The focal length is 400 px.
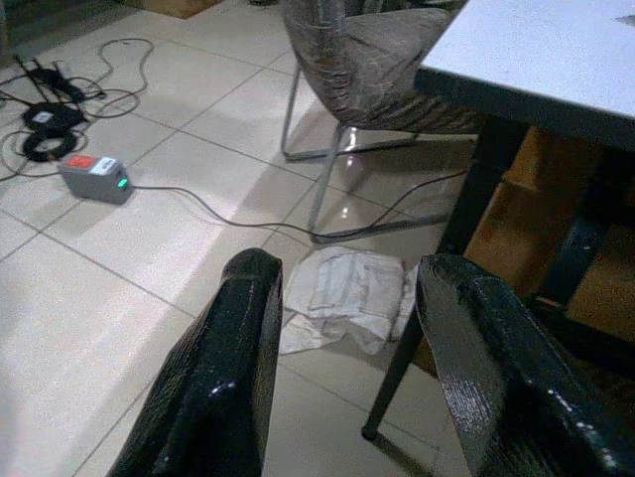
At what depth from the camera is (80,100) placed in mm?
1435

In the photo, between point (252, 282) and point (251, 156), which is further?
point (251, 156)

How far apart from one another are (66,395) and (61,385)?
0.027m

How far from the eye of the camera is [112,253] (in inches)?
39.99

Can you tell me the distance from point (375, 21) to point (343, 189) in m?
0.454

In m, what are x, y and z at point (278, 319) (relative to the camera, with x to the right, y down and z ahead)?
(-0.009, 0.019, 0.093)

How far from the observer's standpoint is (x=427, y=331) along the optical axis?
0.102 metres

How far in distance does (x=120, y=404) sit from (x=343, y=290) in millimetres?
500

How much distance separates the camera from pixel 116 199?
111.6 centimetres

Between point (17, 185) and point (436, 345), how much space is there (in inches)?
55.69

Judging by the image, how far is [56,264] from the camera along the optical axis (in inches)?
39.11

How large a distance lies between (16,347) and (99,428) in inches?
11.19

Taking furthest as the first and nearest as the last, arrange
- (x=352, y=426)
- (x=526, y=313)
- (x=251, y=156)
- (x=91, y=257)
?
(x=251, y=156) > (x=91, y=257) > (x=352, y=426) > (x=526, y=313)

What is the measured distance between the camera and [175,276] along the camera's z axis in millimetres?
977

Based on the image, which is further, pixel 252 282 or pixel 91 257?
pixel 91 257

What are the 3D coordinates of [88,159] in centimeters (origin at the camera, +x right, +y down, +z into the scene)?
(-62.4, -20.8, 108.8)

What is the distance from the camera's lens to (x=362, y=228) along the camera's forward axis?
110.6 centimetres

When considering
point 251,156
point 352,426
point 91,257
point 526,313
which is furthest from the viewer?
point 251,156

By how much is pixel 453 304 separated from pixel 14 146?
5.207 feet

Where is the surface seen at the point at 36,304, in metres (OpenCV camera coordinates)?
(-0.652, 0.159, 0.924)

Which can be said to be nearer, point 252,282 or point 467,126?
point 252,282

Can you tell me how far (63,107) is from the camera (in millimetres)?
1371

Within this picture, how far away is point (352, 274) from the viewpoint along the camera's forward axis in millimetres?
897
